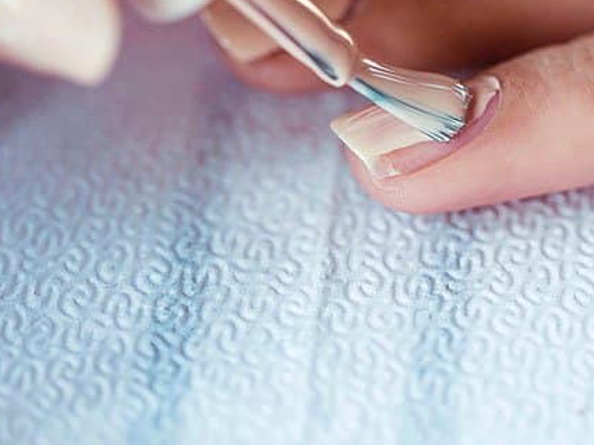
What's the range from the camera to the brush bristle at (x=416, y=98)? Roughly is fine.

Approximately 0.17 m.

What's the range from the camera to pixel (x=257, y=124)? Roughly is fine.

Approximately 0.19 m.

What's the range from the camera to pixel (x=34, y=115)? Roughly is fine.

Approximately 0.19 m.

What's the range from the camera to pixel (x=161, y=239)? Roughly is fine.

Approximately 0.18 m.

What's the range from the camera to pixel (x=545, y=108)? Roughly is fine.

Approximately 0.18 m.

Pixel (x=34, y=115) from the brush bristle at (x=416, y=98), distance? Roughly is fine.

Approximately 0.04 m.

